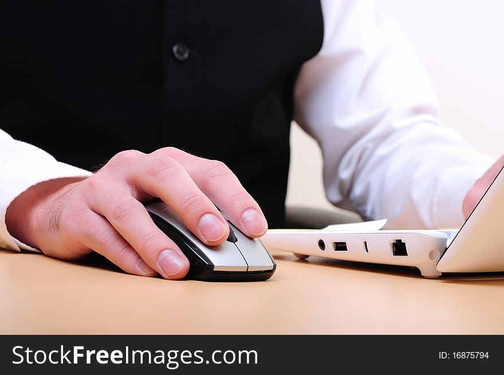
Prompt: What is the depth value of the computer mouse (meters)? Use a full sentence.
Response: Along the camera's viewing axis, the computer mouse is 0.507 m out.

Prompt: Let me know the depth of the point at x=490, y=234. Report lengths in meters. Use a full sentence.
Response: The z-distance from the camera to the point at x=490, y=234 is 0.483 m.

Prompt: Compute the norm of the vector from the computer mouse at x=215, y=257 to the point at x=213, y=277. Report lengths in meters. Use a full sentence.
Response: Taking depth into account, the computer mouse at x=215, y=257 and the point at x=213, y=277 are 0.013 m apart.

